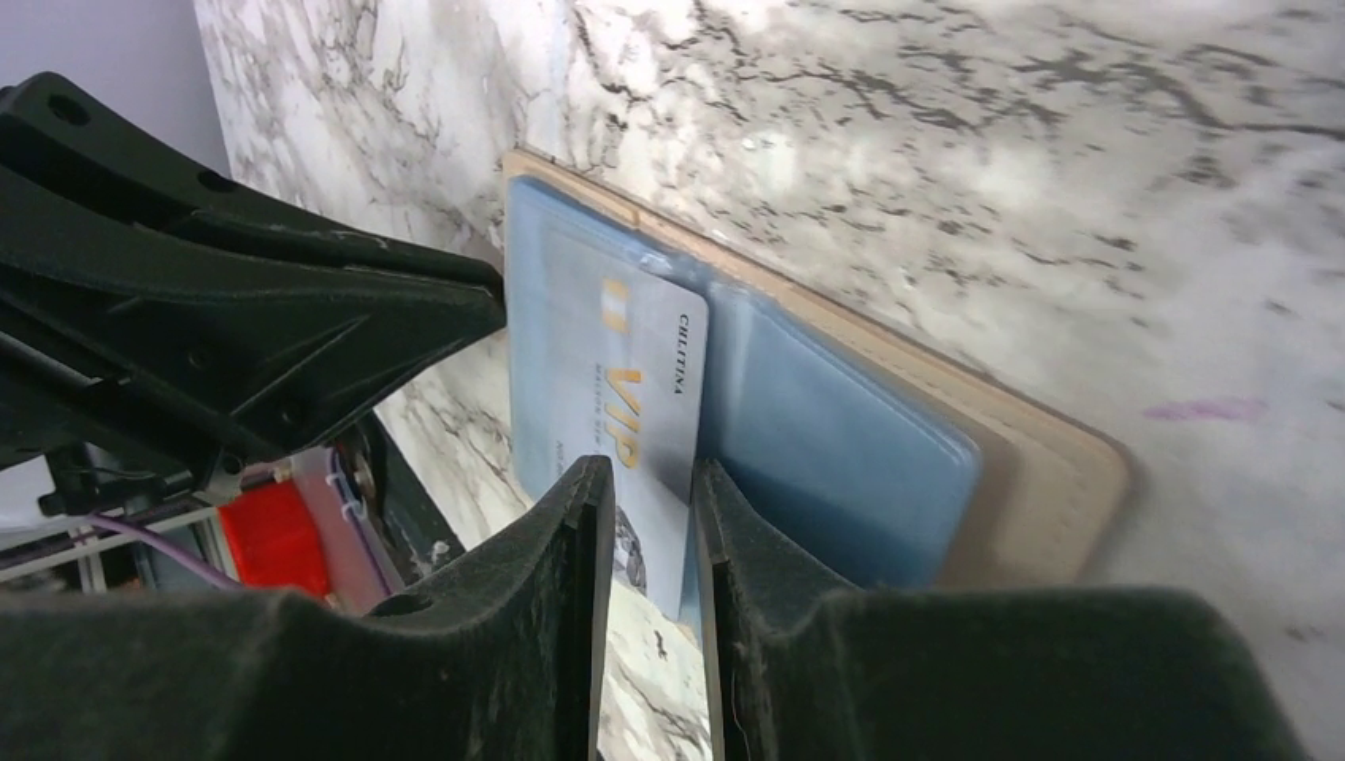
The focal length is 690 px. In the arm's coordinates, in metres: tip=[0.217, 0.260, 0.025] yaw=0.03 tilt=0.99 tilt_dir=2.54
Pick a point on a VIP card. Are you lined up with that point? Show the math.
VIP card: pixel (627, 389)
Spot straight below the gripper: (669, 465)
Error right in the image ≈ -0.014 m
Error up in the image ≈ 0.014 m
Image right, in the arm's axes = (cos(yaw), sin(yaw)) = (cos(0.03), sin(0.03)) = (1.000, 0.030)
Image up, in the arm's axes = (-sin(yaw), cos(yaw)) = (-0.030, 1.000)
Move = error right × image right + error up × image up = -0.014 × (1.000, 0.030) + 0.014 × (-0.030, 1.000) = (-0.014, 0.014) m
Goal = tip + move = (0.217, 0.260) + (-0.014, 0.014) = (0.203, 0.274) m
Distance to move = √((-0.014)² + 0.014²) = 0.01980 m
Lined up (within 0.02 m)? 0.01980 < 0.02, so yes
